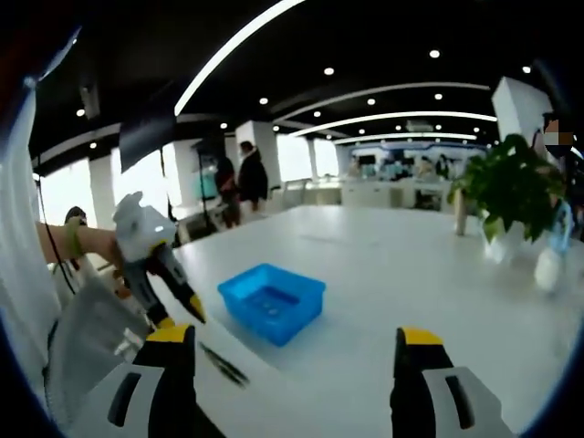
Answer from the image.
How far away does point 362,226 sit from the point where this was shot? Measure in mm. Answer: 759 millimetres
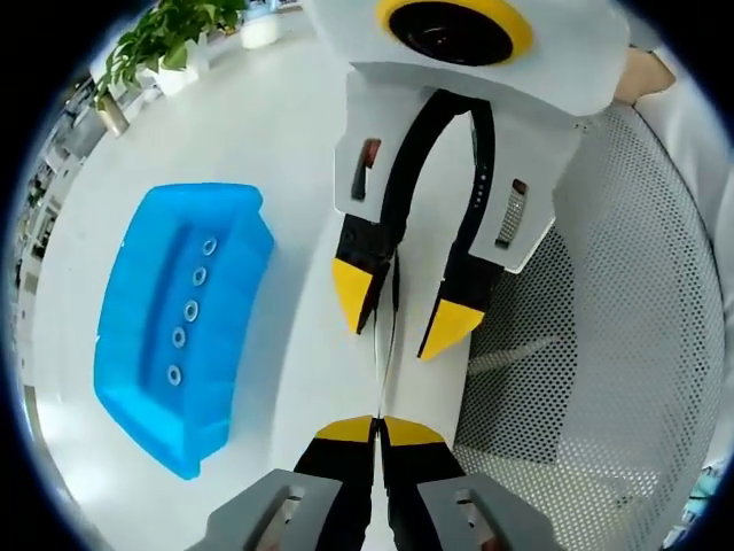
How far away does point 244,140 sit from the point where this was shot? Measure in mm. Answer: 183 millimetres
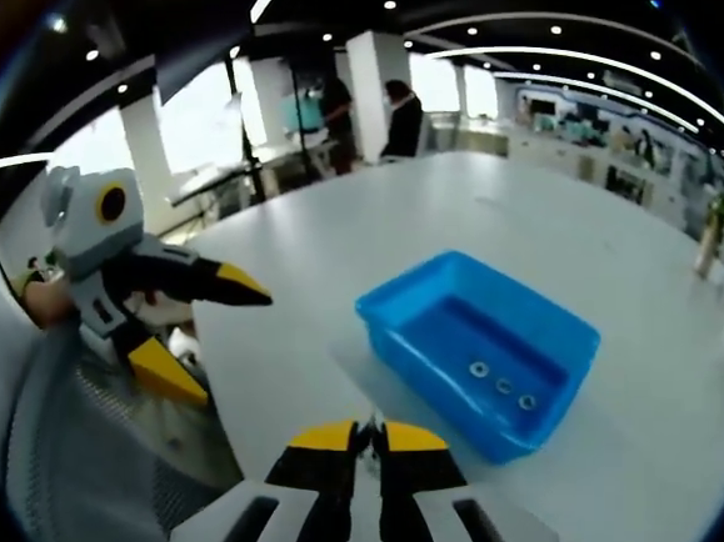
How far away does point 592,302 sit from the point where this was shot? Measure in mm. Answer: 229 millimetres
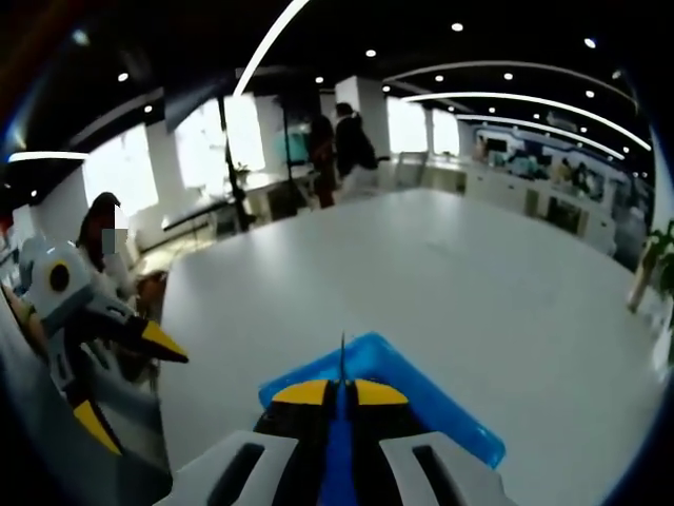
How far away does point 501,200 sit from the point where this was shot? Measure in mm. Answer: 1880 millimetres
